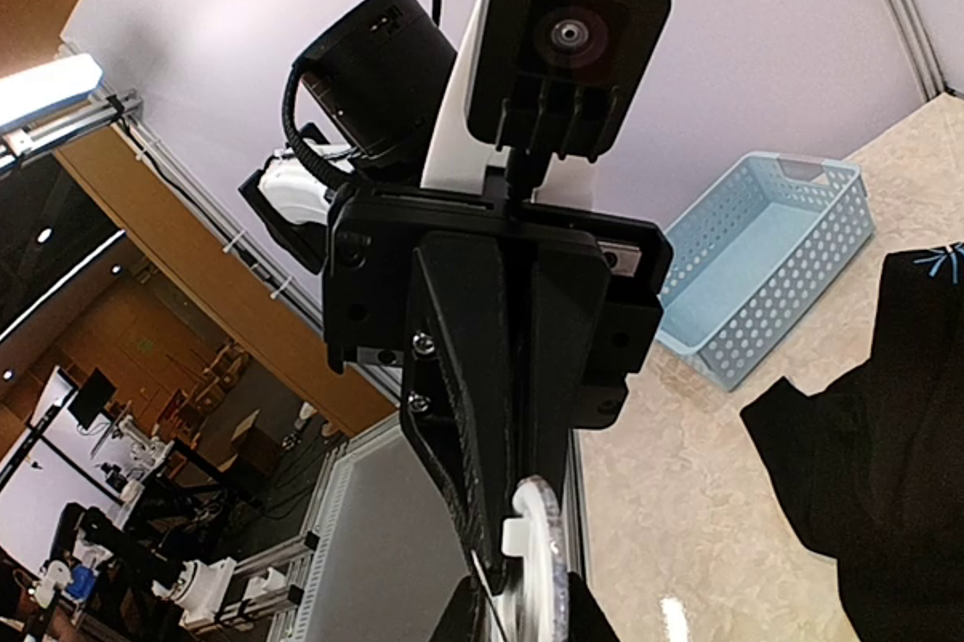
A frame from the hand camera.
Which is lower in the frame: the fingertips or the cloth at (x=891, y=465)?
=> the fingertips
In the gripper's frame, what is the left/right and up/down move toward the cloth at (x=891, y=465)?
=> right: 9.4 in and down: 4.5 in
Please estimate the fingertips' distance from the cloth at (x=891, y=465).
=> 11.9 in
